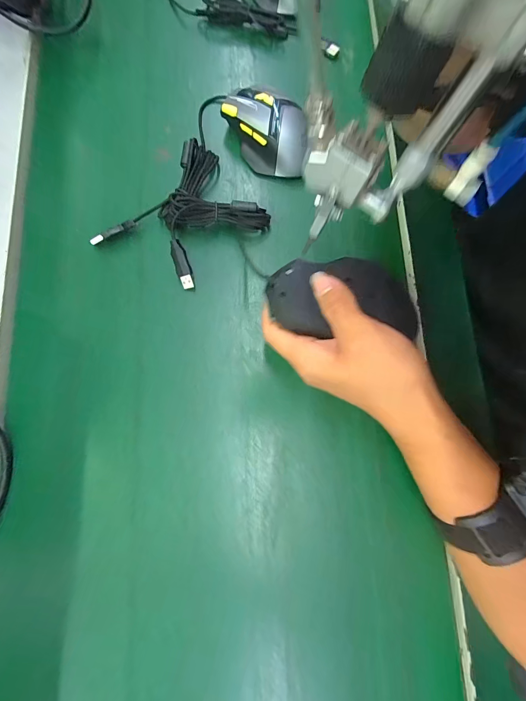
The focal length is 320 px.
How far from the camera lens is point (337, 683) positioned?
26.7 cm

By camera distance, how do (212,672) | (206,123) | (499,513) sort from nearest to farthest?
(499,513) < (212,672) < (206,123)

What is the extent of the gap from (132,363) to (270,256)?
0.616 ft

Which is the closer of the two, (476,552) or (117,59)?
(476,552)

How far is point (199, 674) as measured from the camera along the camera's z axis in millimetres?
272

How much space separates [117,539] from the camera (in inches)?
11.44

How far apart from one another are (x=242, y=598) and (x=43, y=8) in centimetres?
70.7

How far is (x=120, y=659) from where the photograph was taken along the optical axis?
0.270 meters

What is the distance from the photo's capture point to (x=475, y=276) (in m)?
0.346

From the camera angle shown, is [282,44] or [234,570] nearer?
[234,570]

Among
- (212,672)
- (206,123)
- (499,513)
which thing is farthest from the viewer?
(206,123)

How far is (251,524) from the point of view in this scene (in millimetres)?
292

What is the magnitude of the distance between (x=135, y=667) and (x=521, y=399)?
0.421 metres

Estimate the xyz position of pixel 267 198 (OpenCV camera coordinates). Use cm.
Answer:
(0.5, -16.8, 34.9)

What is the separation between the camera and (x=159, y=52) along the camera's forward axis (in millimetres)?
392

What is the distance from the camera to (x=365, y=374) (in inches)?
7.88

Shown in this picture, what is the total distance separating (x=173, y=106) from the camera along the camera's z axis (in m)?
0.390

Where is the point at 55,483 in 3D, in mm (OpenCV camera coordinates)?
(-198, 127, 302)

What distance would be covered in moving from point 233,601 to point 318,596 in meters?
0.075

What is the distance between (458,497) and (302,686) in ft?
0.714

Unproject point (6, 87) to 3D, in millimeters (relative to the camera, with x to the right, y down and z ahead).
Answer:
(-306, -314, 378)

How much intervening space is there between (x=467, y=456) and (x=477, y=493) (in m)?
0.023

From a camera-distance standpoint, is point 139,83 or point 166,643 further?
point 139,83
